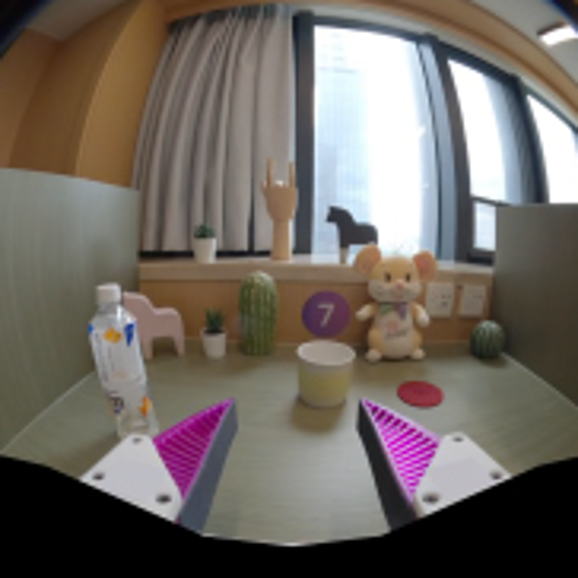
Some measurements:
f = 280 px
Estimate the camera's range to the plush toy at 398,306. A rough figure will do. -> 57 centimeters.
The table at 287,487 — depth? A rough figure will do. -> 25 centimeters.
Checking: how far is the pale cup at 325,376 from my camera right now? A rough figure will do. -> 40 centimeters.
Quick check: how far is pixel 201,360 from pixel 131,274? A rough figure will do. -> 30 centimeters.
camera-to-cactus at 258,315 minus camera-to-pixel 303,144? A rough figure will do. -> -47 centimeters.
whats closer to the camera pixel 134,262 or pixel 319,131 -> Pixel 134,262.
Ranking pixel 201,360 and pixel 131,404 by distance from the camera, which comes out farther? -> Pixel 201,360.
